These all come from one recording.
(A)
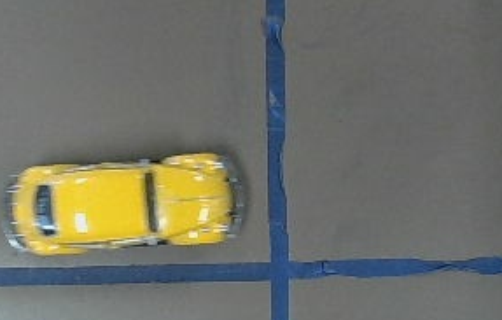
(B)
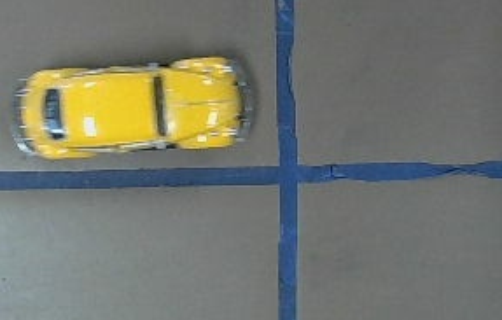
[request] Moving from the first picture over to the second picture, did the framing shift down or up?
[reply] down
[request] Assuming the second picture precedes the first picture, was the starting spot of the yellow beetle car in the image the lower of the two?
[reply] no
